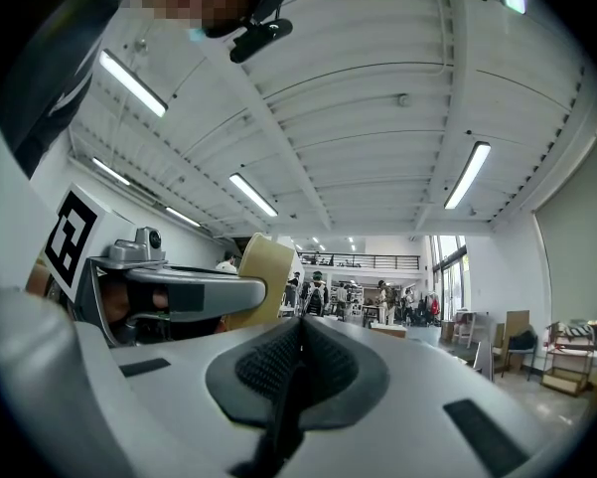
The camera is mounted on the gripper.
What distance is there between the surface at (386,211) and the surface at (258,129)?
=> 2.81 meters
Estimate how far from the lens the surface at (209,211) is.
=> 4.41 meters
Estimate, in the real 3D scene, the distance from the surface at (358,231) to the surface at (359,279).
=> 2.58 meters
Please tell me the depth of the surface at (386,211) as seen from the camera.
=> 2.88 meters
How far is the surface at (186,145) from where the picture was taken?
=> 2.05 meters
